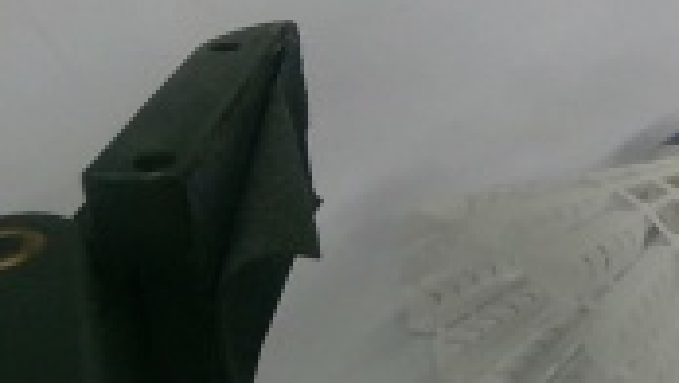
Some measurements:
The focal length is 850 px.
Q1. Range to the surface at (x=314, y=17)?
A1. about 20 cm

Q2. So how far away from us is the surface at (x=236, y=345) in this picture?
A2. about 9 cm

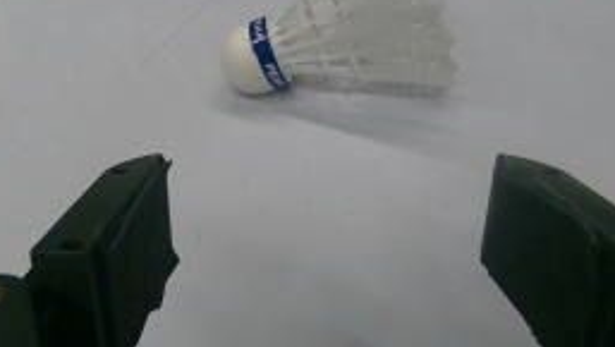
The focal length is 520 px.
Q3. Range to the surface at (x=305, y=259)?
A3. about 15 cm

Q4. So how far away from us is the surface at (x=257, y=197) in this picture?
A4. about 17 cm

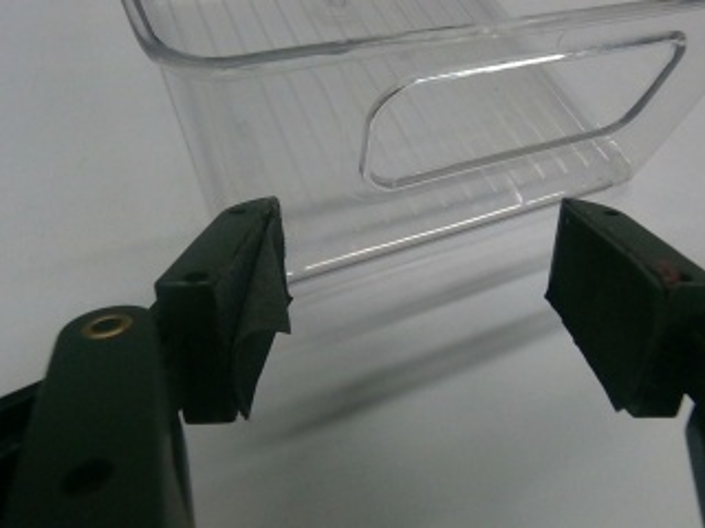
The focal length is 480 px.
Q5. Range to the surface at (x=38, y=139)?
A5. about 17 cm

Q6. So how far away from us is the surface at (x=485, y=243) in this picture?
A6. about 16 cm

